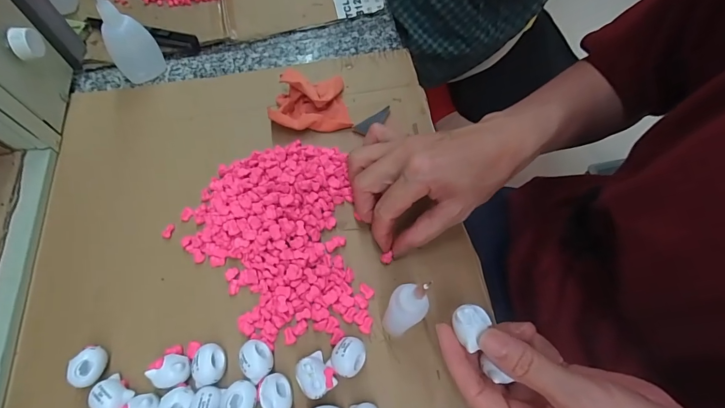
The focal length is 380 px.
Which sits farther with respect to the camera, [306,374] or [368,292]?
[368,292]

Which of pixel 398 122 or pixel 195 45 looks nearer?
pixel 398 122

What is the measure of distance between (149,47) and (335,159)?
0.752 feet

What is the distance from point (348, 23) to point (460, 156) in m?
0.260

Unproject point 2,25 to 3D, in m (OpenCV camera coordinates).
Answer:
(-0.297, -0.147, 0.289)

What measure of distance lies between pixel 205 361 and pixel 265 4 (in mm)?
381

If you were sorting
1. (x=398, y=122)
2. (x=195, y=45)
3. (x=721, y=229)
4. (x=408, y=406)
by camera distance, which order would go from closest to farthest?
(x=721, y=229) → (x=408, y=406) → (x=398, y=122) → (x=195, y=45)

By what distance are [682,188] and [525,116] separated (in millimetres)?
101

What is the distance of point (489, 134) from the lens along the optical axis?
270mm

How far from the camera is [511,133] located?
273 mm

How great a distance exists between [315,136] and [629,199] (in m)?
0.247

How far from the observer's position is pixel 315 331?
0.273 m

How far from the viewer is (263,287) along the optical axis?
278 mm

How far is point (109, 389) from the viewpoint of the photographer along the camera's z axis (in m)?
0.239

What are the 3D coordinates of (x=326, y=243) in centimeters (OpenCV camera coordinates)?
(-2.9, 3.2, 29.8)

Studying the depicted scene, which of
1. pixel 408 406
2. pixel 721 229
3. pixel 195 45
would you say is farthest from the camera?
pixel 195 45

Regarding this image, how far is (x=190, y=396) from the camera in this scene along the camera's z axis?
0.791 feet

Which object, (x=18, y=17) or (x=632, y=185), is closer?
(x=632, y=185)

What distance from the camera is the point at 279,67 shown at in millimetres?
391

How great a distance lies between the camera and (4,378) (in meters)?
0.248

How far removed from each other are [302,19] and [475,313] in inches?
14.52

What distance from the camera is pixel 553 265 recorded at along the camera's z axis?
0.388m

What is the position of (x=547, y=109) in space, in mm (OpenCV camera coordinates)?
(142, -73, 300)
